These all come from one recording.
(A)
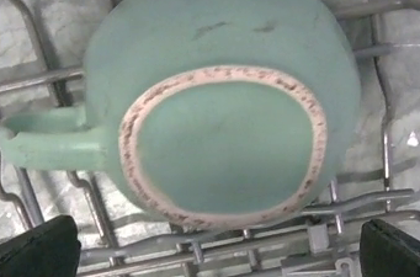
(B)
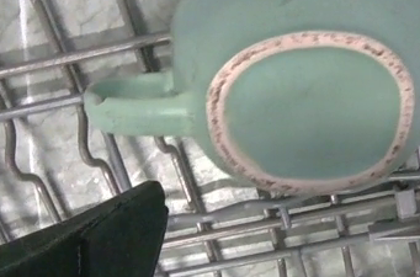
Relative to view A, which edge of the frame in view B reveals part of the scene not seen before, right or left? left
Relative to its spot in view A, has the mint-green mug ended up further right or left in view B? right
